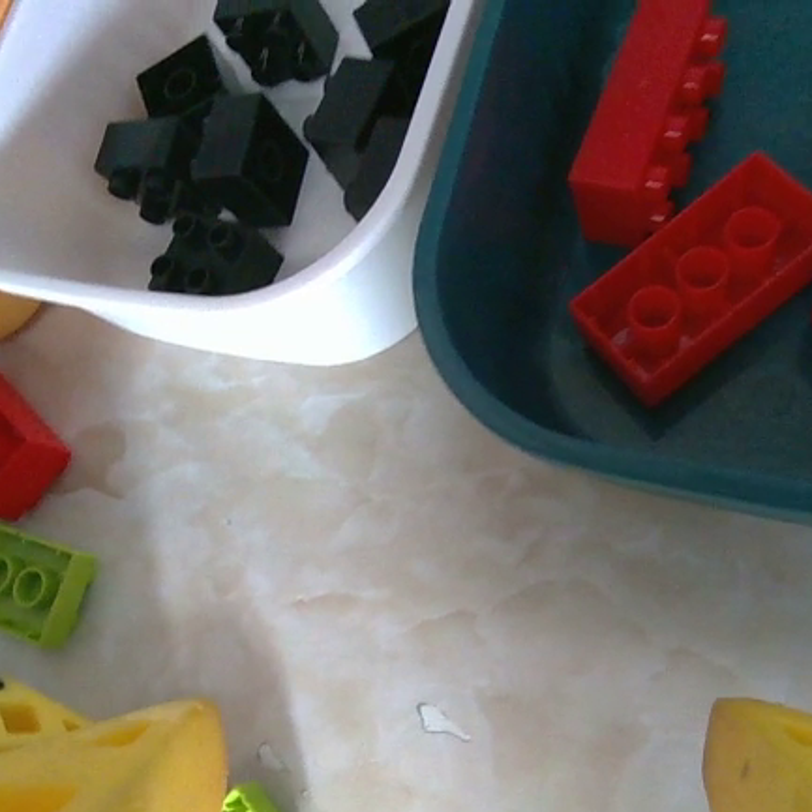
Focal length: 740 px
### Tell me if the fingertips are on the left or right side of the white bin located at (x=34, y=224) as seen in the image.
right

### Which way along the image's horizontal axis does the red lego located at (x=758, y=235) need to go to meet the lime green lego located at (x=17, y=582)? Reply with left or right.
left

### fingertips past the white bin located at (x=34, y=224) after moving the gripper 10 inches forward? (yes/no)
yes

### To place the lime green lego located at (x=17, y=582) at the white bin located at (x=34, y=224), would a person move it down or up in the picture?
up

